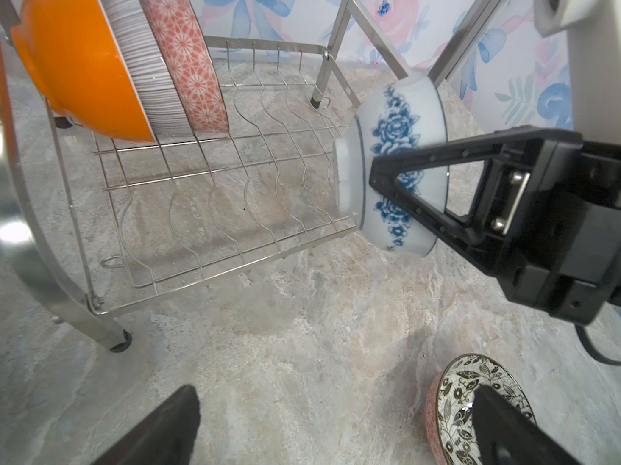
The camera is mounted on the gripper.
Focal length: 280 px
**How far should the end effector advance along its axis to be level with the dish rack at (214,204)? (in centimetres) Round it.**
~24 centimetres

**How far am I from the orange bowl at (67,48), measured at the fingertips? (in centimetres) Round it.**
~26 centimetres

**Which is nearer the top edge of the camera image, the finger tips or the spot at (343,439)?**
The finger tips

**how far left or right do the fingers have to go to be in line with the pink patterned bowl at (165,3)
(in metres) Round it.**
0.13 metres to the left

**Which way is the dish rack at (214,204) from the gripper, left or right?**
Left

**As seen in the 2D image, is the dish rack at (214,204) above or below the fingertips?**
Above

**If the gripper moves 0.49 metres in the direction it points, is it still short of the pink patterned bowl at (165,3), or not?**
No

